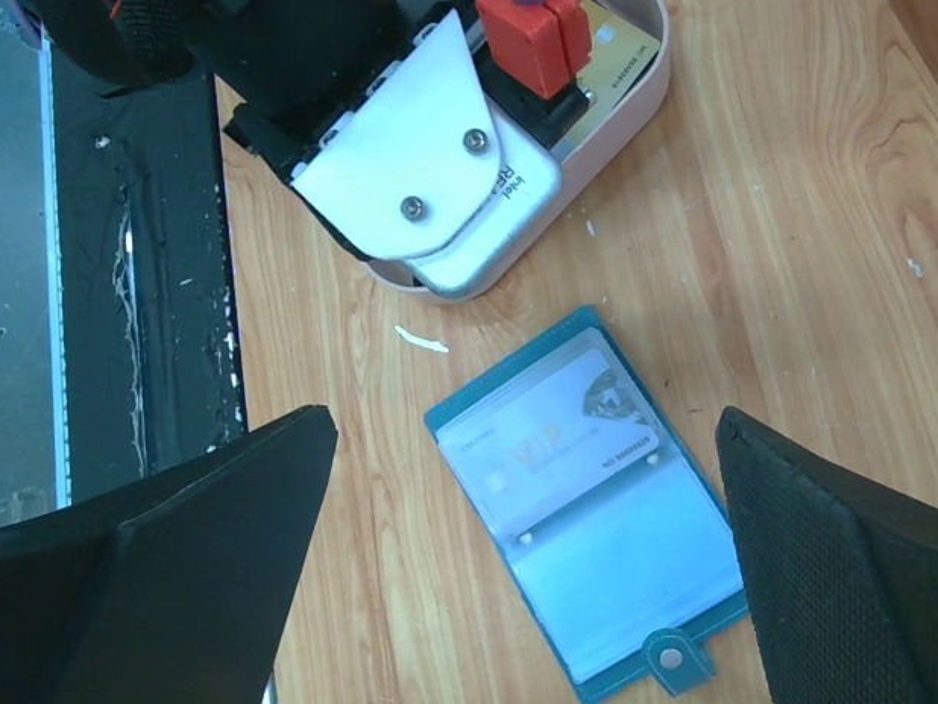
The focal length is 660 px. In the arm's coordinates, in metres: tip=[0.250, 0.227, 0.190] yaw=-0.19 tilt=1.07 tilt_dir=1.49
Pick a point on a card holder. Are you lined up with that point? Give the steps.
Card holder: at (579, 475)
Going straight down, the gripper lands at: (600, 444)
Error right in the picture ≈ -0.010 m
Error up in the picture ≈ -0.014 m
Picture right, in the arm's axes = (cos(yaw), sin(yaw)) = (cos(-0.19), sin(-0.19)) = (0.982, -0.189)
Picture up, in the arm's axes = (-sin(yaw), cos(yaw)) = (0.189, 0.982)
Move = error right * picture right + error up * picture up = -0.010 * (0.982, -0.189) + (-0.014) * (0.189, 0.982) = (-0.012, -0.012) m
New position = tip + move = (0.250, 0.227) + (-0.012, -0.012) = (0.238, 0.215) m
Distance to move = sqrt((-0.012)^2 + (-0.012)^2) = 0.017 m
Lined up (within 0.02 m)? 0.017 < 0.02, so yes
